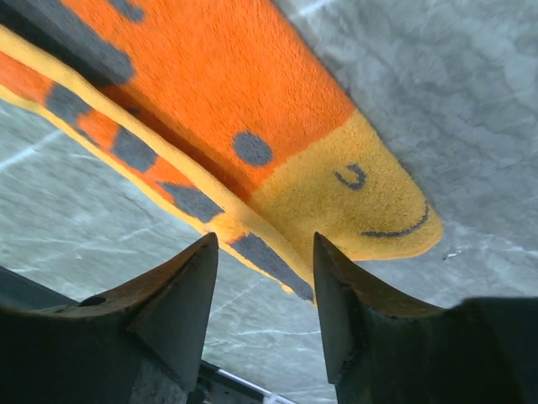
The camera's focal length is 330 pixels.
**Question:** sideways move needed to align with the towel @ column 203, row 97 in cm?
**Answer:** Left by 2.6 cm.

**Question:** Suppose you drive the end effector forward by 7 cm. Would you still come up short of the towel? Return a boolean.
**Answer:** False

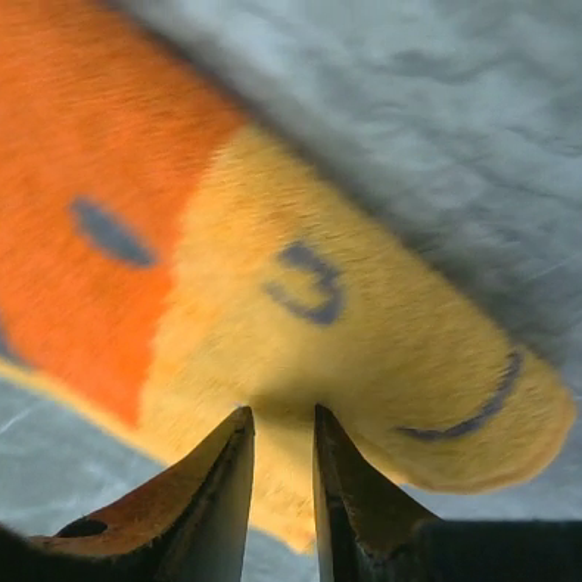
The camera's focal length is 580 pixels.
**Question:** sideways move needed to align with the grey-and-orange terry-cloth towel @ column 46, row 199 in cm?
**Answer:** Left by 4.9 cm.

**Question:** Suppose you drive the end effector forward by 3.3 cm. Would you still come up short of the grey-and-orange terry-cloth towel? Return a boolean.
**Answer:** False

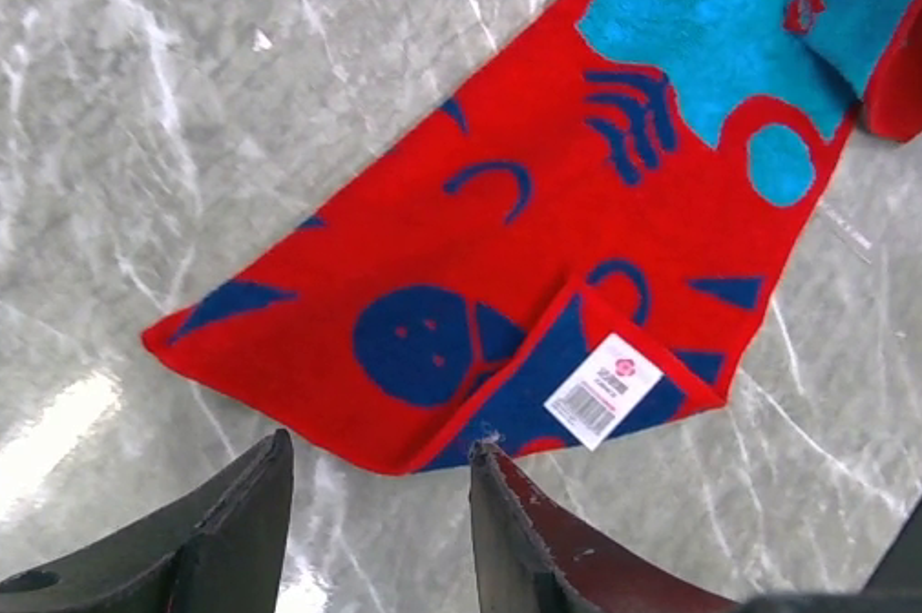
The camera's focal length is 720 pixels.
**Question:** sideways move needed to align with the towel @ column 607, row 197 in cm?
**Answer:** Right by 9.9 cm.

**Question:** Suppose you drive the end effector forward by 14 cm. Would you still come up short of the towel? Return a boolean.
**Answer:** True

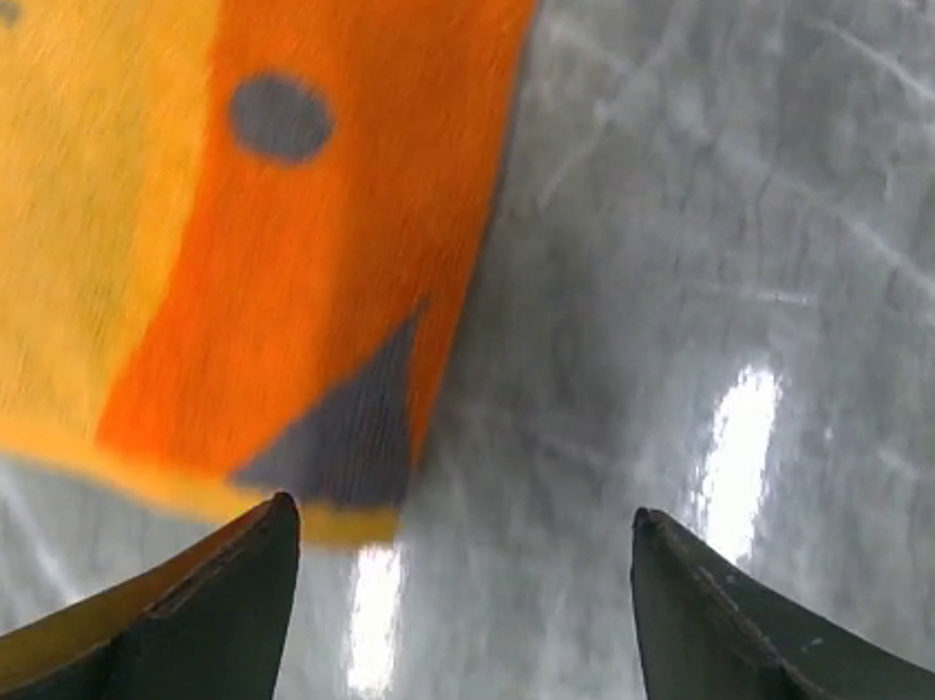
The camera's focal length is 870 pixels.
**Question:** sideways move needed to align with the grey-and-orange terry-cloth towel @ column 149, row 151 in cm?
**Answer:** Left by 6.3 cm.

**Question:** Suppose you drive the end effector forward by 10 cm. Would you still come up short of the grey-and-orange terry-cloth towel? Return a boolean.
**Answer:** False

